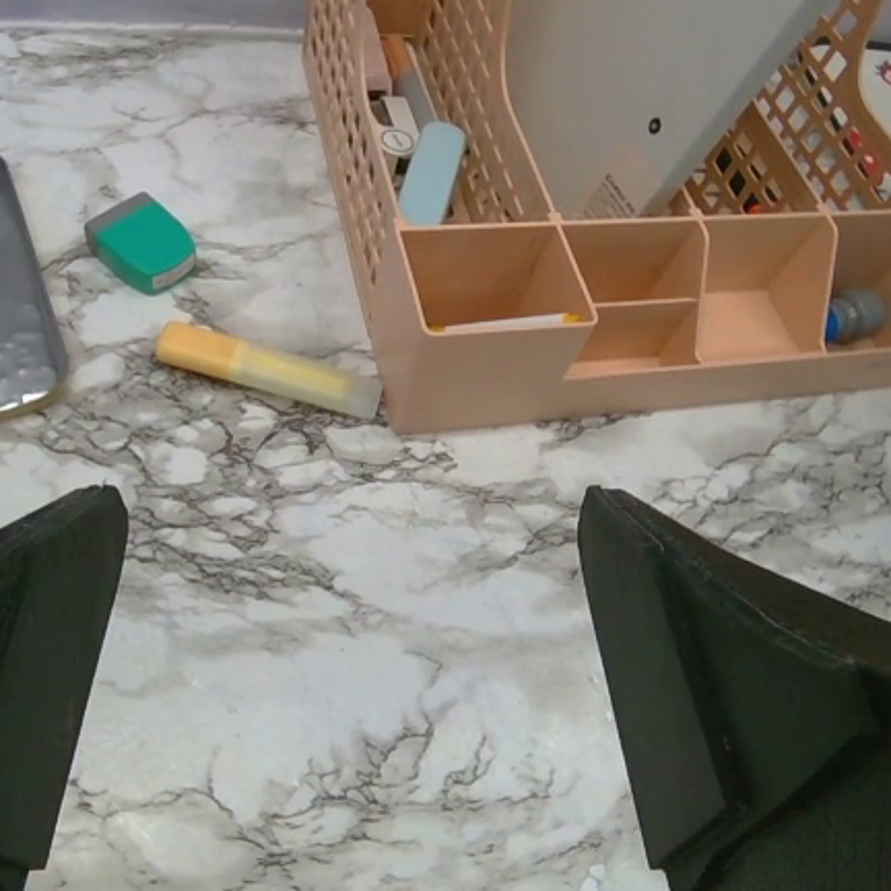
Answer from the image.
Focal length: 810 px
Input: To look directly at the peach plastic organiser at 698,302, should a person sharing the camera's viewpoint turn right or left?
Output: right
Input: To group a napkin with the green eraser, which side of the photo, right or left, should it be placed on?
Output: left
